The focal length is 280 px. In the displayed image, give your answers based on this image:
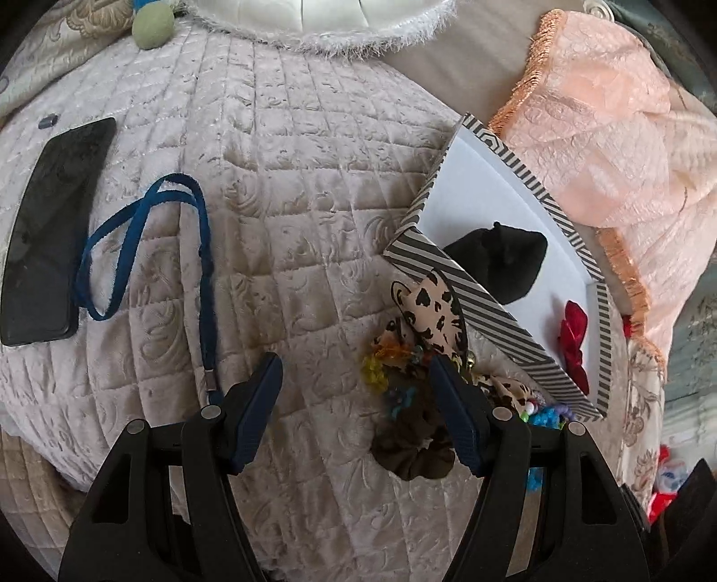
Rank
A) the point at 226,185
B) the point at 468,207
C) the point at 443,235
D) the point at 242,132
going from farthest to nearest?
the point at 468,207 → the point at 443,235 → the point at 242,132 → the point at 226,185

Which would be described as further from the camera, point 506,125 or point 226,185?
point 506,125

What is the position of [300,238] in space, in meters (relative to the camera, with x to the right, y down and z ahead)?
(-0.031, -0.032, 0.154)

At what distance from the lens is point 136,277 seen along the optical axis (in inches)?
4.17

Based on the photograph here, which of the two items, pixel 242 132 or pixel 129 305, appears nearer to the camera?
pixel 129 305

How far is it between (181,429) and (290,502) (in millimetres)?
73

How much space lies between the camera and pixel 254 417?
0.258 feet

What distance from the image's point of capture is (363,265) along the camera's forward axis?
16.8 centimetres

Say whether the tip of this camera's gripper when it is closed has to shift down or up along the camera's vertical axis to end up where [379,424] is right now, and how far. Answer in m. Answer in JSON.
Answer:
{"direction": "down", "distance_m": 0.035}

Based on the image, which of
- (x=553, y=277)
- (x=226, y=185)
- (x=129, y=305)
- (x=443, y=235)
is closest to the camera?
(x=129, y=305)

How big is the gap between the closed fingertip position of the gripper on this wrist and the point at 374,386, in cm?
2.0

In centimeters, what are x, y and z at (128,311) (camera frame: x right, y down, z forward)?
(-10.9, 0.9, 10.0)

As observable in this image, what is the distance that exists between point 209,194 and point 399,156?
0.168 meters

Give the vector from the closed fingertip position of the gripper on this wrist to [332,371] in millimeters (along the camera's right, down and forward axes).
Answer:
(-11, 5, 6)

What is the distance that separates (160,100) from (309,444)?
0.873 feet

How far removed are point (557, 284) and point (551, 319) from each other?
0.061 meters

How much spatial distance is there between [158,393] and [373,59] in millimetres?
455

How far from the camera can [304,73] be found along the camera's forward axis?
0.700 ft

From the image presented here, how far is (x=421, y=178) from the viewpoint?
0.746 ft

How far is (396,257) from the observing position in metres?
0.166

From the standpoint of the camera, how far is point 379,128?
225 mm

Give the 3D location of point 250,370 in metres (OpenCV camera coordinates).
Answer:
(-0.046, 0.034, 0.113)

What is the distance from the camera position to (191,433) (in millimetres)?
61

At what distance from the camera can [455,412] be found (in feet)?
0.270

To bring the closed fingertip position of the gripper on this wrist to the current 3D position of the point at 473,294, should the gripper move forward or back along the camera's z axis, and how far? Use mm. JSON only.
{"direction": "forward", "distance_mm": 27}

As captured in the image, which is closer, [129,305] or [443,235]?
[129,305]

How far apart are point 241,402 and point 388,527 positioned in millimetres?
119
